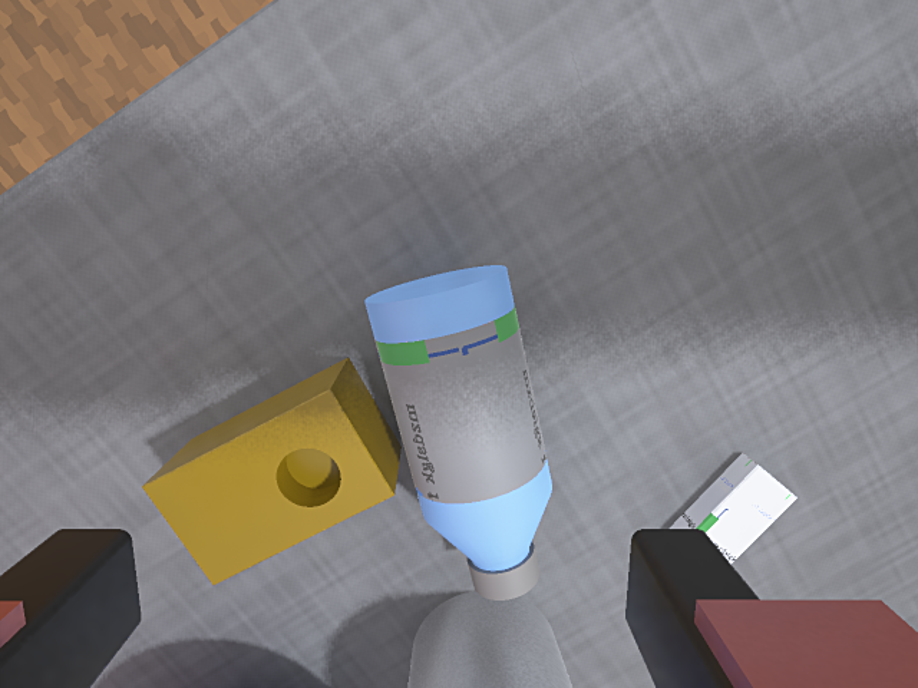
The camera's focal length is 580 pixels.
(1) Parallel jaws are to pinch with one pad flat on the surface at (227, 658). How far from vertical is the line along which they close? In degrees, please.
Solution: 0°
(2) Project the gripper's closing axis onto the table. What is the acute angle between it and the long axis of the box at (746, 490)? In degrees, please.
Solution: 51°
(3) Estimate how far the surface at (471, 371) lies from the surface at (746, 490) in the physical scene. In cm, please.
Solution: 15 cm
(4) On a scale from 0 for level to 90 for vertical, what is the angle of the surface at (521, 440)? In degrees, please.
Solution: 41°
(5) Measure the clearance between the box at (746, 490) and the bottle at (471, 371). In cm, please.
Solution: 6 cm
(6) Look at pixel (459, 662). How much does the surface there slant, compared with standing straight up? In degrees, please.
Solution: 3°
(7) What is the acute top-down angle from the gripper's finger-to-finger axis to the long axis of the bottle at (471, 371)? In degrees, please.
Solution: 77°
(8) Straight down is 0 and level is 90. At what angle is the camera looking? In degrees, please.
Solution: 13°
